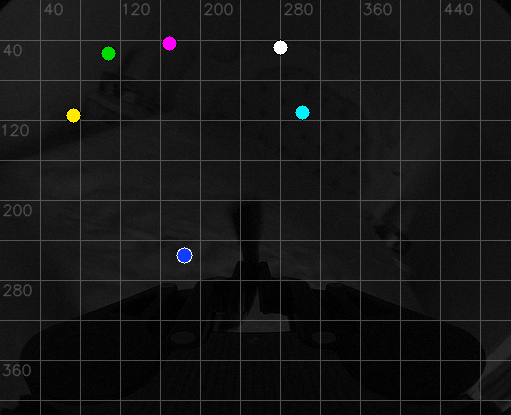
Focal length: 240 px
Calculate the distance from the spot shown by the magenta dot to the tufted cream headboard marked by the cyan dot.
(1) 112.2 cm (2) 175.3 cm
(1)
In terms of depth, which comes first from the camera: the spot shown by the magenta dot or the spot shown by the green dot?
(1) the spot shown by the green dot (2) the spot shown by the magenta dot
(1)
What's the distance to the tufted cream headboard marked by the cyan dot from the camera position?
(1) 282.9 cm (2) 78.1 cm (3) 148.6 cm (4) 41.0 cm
(3)
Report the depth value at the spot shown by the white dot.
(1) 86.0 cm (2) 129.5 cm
(2)
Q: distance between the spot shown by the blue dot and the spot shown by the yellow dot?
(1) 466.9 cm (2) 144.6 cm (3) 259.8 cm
(2)
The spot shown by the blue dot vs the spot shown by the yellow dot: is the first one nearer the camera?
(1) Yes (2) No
(1)
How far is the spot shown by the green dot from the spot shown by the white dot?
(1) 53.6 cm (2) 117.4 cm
(2)
